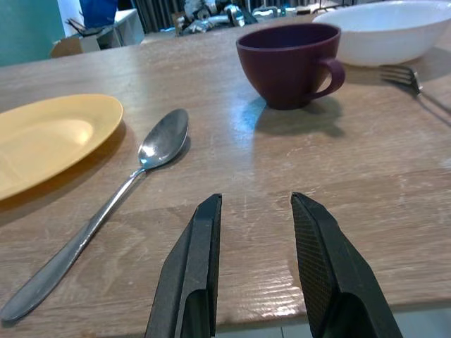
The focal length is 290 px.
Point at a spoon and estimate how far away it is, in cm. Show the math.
Position in the image: (133, 176)
Endpoints: (14, 322), (187, 115)
Size in pixels = sqrt((187 - 14)**2 + (322 - 115)**2) = 270 px
True size ~ 19.5 cm
Depth = focal length * true size / size in pixels = 290 * 19.5 / 270 = 20.9 cm
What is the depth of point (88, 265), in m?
0.162
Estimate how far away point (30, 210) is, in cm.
21.2
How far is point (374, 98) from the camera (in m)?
0.264
